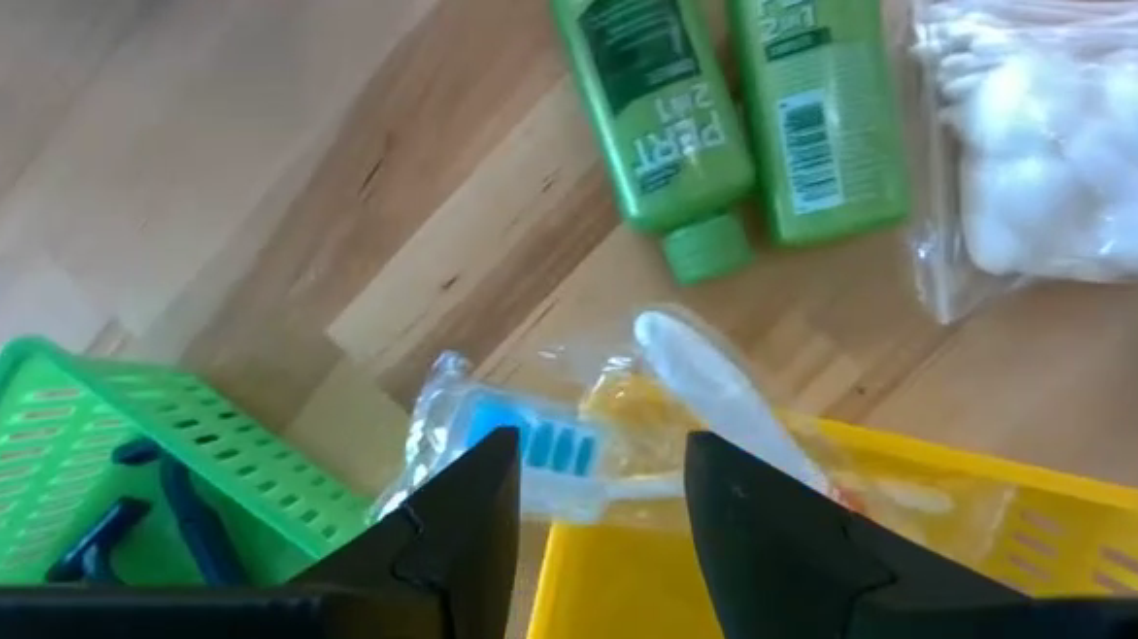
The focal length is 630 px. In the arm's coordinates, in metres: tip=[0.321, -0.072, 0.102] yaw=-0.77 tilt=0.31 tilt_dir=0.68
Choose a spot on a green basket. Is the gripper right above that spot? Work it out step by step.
Green basket: at (92, 467)
Spot straight below the gripper: (590, 448)
Error right in the image ~ -0.152 m
Error up in the image ~ -0.019 m
Image right, in the arm's axes = (cos(yaw), sin(yaw)) = (cos(-0.77), sin(-0.77)) = (0.718, -0.696)
Image up, in the arm's axes = (-sin(yaw), cos(yaw)) = (0.696, 0.718)
Move = error right * image right + error up * image up = -0.152 * (0.718, -0.696) + (-0.019) * (0.696, 0.718) = (-0.122, 0.092) m
Goal = tip + move = (0.321, -0.072) + (-0.122, 0.092) = (0.199, 0.020) m
Distance to move = sqrt((-0.122)**2 + 0.092**2) = 0.153 m
Lined up (within 0.02 m)? 0.153 >= 0.02, so no
